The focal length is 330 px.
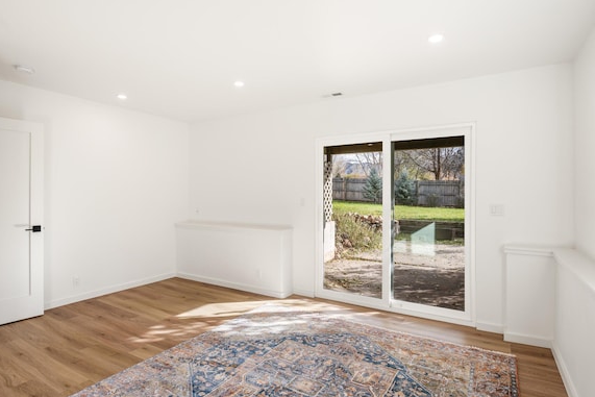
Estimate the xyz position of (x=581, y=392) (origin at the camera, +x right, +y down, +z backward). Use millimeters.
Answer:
(1770, 1207, -2070)

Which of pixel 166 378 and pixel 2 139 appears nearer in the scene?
pixel 166 378

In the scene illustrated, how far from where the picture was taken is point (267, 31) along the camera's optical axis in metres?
2.60

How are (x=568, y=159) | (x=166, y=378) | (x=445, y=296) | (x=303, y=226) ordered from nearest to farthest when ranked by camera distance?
1. (x=166, y=378)
2. (x=568, y=159)
3. (x=445, y=296)
4. (x=303, y=226)

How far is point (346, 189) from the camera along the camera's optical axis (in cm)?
445

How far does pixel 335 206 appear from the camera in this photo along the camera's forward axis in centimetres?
455

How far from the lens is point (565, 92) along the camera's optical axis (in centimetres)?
315

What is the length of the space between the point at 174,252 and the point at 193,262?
1.54 feet

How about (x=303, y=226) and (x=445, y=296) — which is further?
(x=303, y=226)

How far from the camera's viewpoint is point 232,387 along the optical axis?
7.86ft

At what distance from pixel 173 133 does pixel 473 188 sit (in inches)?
181

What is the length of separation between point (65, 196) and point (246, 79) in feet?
9.12

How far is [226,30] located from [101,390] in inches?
111

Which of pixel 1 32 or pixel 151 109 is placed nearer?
pixel 1 32

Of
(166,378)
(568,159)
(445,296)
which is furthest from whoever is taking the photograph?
(445,296)

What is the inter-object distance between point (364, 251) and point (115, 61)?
3.48m

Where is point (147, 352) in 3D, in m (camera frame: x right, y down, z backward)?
(-1.34, 1.37, -2.93)

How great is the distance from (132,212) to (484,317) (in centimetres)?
482

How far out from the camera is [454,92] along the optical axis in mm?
3638

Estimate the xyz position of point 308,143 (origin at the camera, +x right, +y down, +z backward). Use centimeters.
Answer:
(16, -76, -460)

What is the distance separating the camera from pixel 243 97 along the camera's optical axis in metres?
4.31

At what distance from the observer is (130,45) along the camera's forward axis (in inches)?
111

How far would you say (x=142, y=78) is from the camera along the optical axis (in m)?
3.64
